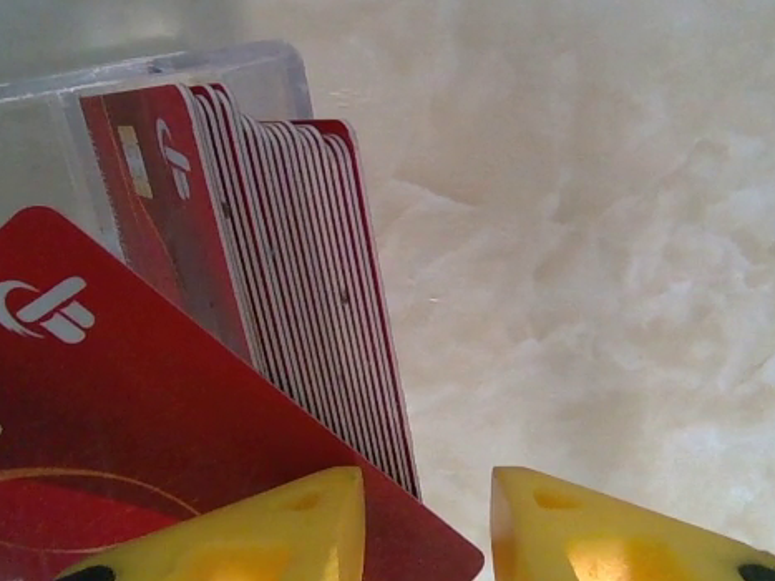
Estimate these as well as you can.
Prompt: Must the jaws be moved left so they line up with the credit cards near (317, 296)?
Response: yes

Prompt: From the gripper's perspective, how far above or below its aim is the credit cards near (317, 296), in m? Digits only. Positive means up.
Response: 0.030

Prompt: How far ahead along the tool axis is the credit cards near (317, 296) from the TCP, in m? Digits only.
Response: 0.005

